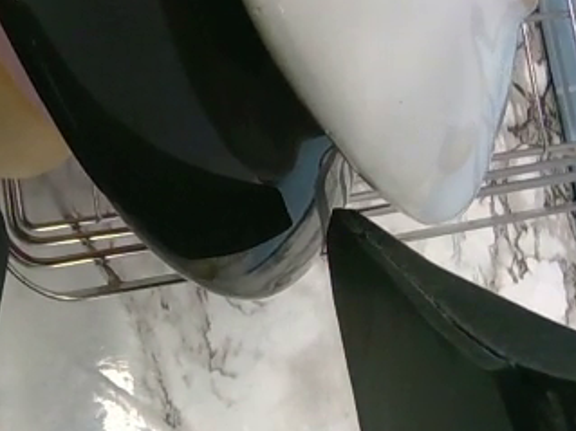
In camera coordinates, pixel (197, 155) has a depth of 10.6 cm.
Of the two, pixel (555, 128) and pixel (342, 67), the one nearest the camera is pixel (342, 67).
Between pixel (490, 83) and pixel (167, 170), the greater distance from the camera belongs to pixel (490, 83).
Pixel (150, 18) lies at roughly 9.0 cm from the camera.
